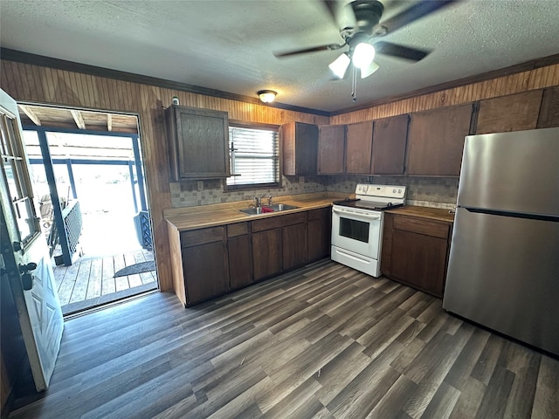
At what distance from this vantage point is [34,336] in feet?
4.84

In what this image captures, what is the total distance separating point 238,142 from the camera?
3322 mm

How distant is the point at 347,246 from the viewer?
3328 millimetres

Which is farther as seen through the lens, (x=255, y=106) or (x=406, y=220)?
(x=255, y=106)

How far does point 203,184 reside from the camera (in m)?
2.96

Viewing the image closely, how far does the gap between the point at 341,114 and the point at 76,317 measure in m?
4.55

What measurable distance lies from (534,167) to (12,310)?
3964mm

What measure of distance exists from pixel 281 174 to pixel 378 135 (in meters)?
1.52

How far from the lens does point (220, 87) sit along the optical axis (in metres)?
2.80

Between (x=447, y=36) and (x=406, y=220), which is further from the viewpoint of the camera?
(x=406, y=220)

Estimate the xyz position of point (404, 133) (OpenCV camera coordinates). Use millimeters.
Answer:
(1589, -969, 2885)

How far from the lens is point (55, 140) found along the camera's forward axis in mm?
5277

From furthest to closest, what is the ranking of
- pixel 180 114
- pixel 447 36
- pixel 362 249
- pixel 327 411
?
pixel 362 249
pixel 180 114
pixel 447 36
pixel 327 411

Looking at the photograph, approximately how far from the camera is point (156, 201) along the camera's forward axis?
104 inches

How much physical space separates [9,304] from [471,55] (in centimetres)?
416

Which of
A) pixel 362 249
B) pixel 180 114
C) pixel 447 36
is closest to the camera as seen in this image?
pixel 447 36

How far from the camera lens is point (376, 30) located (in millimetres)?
1551

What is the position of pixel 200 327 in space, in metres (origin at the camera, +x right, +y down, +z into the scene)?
(-0.75, 1.13, 2.17)

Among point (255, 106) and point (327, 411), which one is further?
point (255, 106)

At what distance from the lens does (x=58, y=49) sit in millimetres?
1838

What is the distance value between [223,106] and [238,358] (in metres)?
2.82

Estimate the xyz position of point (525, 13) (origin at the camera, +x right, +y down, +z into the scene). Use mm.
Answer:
(1557, -1242, 1441)

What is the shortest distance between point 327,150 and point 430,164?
1.49 m
